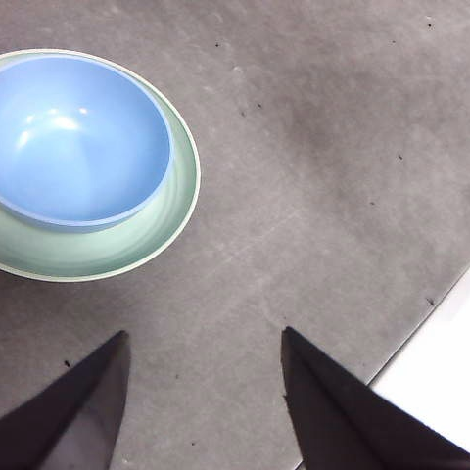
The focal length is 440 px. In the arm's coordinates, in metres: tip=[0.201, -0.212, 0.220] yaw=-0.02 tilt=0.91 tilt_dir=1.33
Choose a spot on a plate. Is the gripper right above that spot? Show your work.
Plate: pixel (43, 249)
Going straight down, the gripper lands at: (125, 429)
Gap right in the picture ~ -0.069 m
Gap up in the picture ~ 0.111 m
Picture right, in the arm's axes = (cos(yaw), sin(yaw)) = (cos(-0.02), sin(-0.02)) = (1.000, -0.020)
Picture up, in the arm's axes = (-sin(yaw), cos(yaw)) = (0.020, 1.000)
Move = gap right * picture right + gap up * picture up = -0.069 * (1.000, -0.020) + 0.111 * (0.020, 1.000) = (-0.067, 0.112) m
Goal = tip + move = (0.201, -0.212) + (-0.067, 0.112) = (0.134, -0.100) m
Distance to move = sqrt((-0.067)**2 + 0.112**2) = 0.131 m
Lined up (within 0.02 m)? 0.131 >= 0.02, so no
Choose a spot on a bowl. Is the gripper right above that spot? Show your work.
Bowl: pixel (66, 138)
Going straight down, the gripper lands at: (125, 429)
Gap right in the picture ~ -0.069 m
Gap up in the picture ~ 0.208 m
Picture right, in the arm's axes = (cos(yaw), sin(yaw)) = (cos(-0.02), sin(-0.02)) = (1.000, -0.020)
Picture up, in the arm's axes = (-sin(yaw), cos(yaw)) = (0.020, 1.000)
Move = gap right * picture right + gap up * picture up = -0.069 * (1.000, -0.020) + 0.208 * (0.020, 1.000) = (-0.065, 0.209) m
Goal = tip + move = (0.201, -0.212) + (-0.065, 0.209) = (0.136, -0.003) m
Distance to move = sqrt((-0.065)**2 + 0.209**2) = 0.219 m
Lined up (within 0.02 m)? 0.219 >= 0.02, so no
